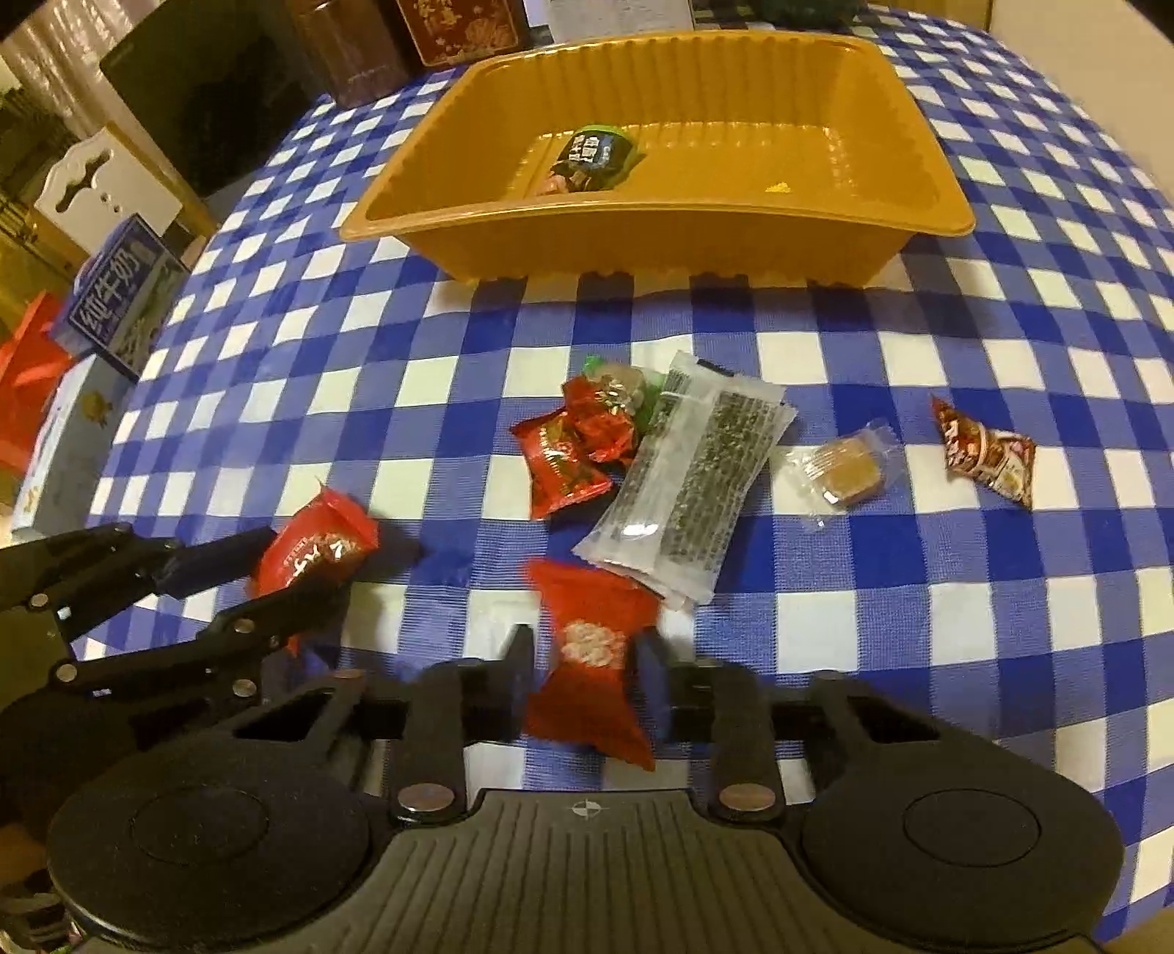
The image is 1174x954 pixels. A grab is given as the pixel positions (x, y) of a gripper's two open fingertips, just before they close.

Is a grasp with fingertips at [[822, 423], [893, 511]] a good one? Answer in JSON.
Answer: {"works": true}

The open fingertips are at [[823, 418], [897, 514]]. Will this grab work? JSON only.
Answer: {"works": true}

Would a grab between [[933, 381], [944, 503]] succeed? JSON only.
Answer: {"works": true}

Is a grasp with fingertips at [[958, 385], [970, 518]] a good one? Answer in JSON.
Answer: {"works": true}

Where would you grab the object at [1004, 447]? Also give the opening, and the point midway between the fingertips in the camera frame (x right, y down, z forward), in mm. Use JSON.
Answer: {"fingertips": [[977, 505], [977, 409]], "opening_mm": 43, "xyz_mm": [151, -21, 172]}

